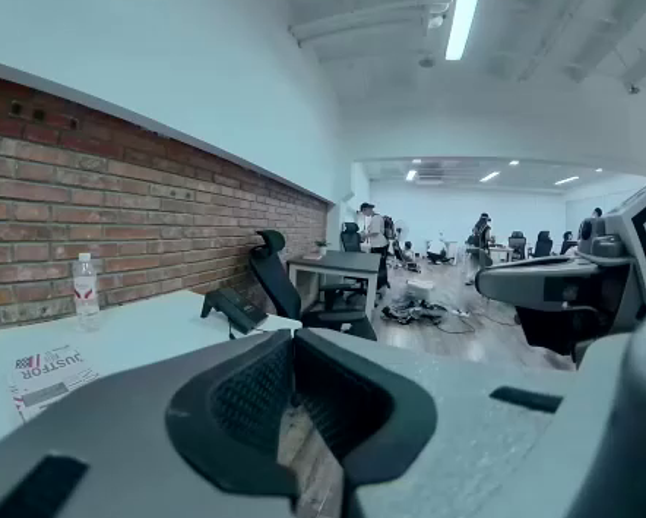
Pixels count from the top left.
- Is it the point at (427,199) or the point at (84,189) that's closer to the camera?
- the point at (84,189)
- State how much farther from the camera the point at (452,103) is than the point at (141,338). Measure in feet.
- 6.5 ft
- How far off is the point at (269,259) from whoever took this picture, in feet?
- 4.8 ft
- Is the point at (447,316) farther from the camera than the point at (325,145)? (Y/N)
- Y
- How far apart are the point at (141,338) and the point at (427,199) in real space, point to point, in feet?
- 18.5 ft
